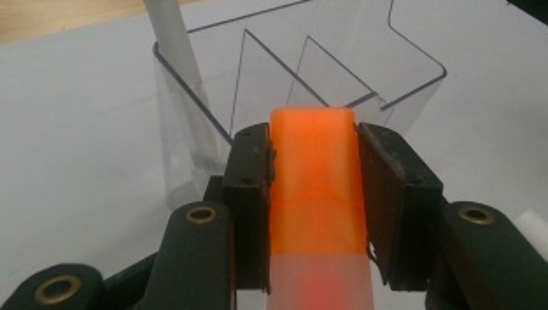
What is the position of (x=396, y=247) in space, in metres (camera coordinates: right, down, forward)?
(0.025, 0.019, 0.077)

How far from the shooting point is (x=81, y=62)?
0.874 ft

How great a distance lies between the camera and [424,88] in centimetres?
17.4

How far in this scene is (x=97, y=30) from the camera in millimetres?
291

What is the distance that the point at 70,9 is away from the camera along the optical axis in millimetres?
334

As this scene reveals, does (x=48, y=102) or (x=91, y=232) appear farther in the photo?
(x=48, y=102)

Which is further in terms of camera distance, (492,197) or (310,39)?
(492,197)

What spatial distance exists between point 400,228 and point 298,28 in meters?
0.13

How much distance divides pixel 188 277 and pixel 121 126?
20.3 centimetres

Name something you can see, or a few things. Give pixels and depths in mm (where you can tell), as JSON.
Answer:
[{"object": "clear organizer", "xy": [393, 53]}, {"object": "frosted pen", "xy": [167, 23], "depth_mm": 127}]

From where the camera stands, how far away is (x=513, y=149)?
0.29 m

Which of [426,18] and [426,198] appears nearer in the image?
[426,198]

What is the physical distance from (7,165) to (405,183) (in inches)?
8.57

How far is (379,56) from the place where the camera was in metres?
0.21

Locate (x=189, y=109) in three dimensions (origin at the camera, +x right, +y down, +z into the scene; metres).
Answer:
(-0.031, -0.017, 0.142)

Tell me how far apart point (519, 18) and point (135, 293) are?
51.8 centimetres

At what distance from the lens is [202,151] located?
0.499ft

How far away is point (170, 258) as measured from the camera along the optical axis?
60 millimetres
